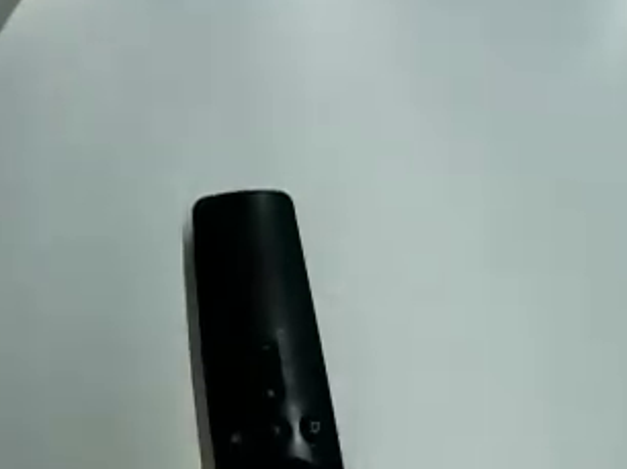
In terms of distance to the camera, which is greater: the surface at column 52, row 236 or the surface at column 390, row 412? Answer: the surface at column 52, row 236
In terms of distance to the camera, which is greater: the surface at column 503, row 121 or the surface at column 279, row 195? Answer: the surface at column 503, row 121
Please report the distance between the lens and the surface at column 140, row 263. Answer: ~156 mm
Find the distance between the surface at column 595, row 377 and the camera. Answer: ~147 mm
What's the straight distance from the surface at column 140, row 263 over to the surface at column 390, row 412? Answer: ~107 mm
